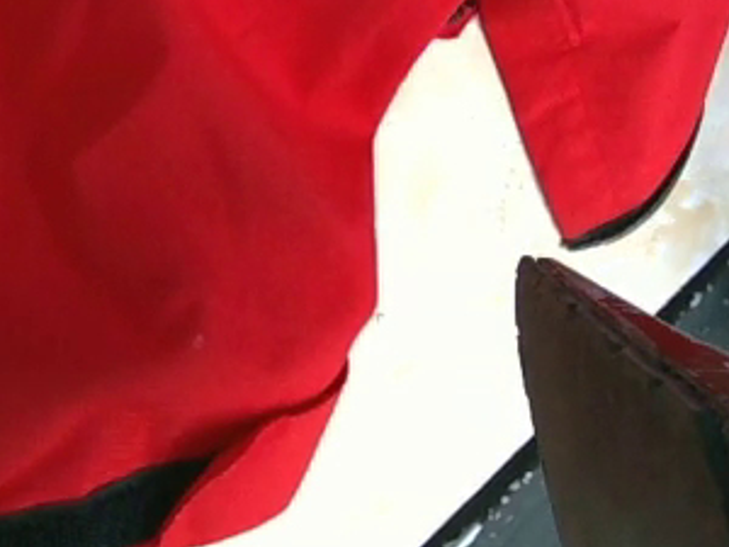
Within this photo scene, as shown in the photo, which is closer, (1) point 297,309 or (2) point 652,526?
(2) point 652,526

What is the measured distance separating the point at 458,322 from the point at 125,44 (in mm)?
183

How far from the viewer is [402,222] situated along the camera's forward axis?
0.29m

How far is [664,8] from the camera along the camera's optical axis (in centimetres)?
29.5

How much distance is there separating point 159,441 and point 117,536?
0.82 inches

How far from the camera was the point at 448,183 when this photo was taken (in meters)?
0.30

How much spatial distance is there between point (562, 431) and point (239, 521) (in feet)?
0.30

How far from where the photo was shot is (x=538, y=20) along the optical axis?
0.28 m

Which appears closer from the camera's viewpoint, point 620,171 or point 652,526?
point 652,526

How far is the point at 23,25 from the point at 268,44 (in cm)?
4.5

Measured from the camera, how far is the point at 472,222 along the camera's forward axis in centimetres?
31.1

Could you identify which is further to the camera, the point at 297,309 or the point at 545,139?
the point at 545,139

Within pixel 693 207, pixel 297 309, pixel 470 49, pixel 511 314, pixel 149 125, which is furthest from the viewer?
pixel 693 207

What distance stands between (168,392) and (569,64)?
0.588ft

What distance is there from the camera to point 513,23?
0.29 m

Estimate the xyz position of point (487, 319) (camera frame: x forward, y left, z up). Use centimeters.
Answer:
(32.7, -4.0, -1.5)

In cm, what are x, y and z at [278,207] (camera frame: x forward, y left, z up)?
(17.4, 1.6, 1.2)

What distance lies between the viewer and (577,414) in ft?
0.42

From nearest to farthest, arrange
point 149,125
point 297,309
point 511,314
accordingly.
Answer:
point 149,125 → point 297,309 → point 511,314

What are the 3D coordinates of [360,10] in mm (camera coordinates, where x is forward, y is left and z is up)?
(178, 1, 50)

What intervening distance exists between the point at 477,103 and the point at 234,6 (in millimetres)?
148

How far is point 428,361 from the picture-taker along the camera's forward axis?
1.014 ft

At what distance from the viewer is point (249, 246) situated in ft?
0.57
